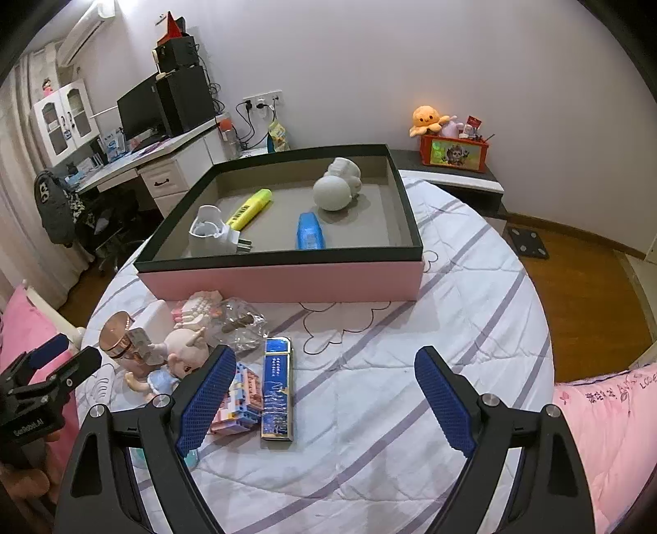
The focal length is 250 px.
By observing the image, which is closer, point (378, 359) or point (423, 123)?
point (378, 359)

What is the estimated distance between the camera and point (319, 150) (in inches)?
13.30

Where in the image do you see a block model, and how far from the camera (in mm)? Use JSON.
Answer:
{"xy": [242, 398], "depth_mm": 144}

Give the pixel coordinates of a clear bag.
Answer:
(238, 324)

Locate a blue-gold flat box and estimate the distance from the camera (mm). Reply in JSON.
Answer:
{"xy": [277, 388], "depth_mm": 163}

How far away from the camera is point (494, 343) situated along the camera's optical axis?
6.59 inches

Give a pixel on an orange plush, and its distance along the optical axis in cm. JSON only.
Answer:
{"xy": [429, 119], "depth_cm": 90.8}

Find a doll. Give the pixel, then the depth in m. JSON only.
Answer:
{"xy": [172, 362], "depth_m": 0.164}

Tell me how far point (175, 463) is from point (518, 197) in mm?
1797

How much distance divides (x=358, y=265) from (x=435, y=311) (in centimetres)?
8.0

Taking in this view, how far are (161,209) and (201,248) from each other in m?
1.277

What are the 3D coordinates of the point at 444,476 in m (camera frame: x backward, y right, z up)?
(-0.112, 0.077, -0.125)

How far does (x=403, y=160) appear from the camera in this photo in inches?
43.42

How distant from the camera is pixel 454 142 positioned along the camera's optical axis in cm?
92.3

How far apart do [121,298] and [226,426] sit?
25.3 centimetres

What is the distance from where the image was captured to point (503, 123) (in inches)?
35.53

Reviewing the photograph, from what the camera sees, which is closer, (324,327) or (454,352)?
(454,352)

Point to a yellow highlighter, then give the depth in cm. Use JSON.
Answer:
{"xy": [250, 207], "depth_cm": 31.2}

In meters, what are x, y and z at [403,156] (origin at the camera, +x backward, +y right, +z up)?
(-1.137, 0.409, 0.637)

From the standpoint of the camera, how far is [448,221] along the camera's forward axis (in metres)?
0.273

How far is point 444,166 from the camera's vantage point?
3.371ft

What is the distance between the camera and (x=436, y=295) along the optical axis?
209mm

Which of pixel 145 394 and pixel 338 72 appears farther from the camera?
pixel 338 72
